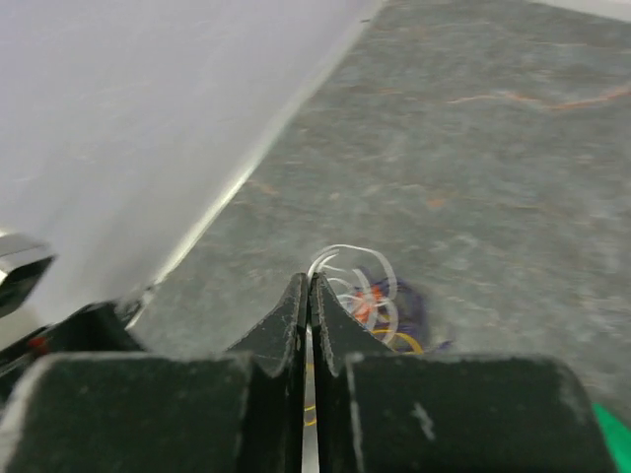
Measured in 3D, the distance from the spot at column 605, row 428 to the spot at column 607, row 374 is 6 centimeters.
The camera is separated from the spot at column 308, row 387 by 7 centimeters.
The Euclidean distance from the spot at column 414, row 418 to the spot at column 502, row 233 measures 40 centimeters.
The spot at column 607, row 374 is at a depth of 31 centimeters.
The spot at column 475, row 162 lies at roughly 42 centimeters from the camera.
